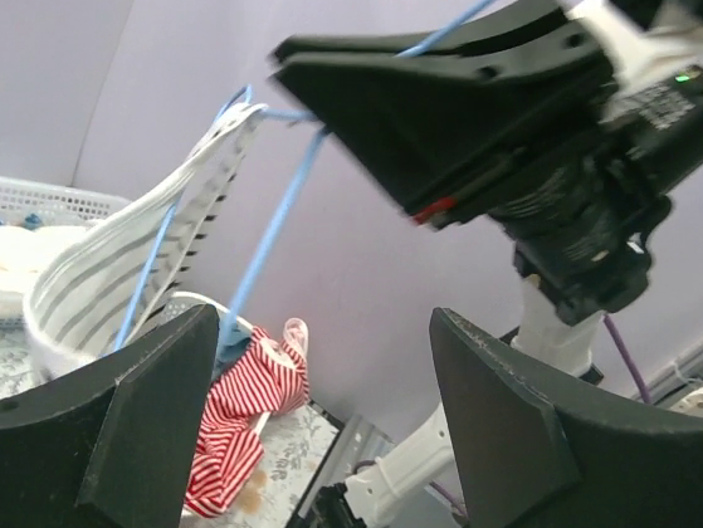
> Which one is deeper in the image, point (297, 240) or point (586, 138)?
point (297, 240)
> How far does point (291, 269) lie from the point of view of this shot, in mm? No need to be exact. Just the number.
884
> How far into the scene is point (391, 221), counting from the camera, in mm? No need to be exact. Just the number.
797
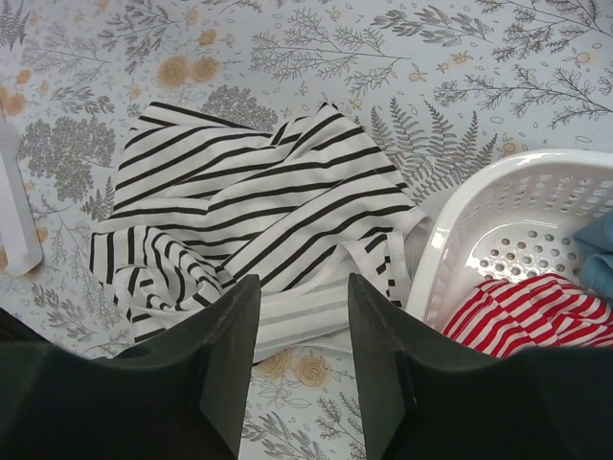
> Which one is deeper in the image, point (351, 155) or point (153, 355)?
point (351, 155)
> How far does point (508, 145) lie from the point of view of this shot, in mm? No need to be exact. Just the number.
316
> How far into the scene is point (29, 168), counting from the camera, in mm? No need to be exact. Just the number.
468
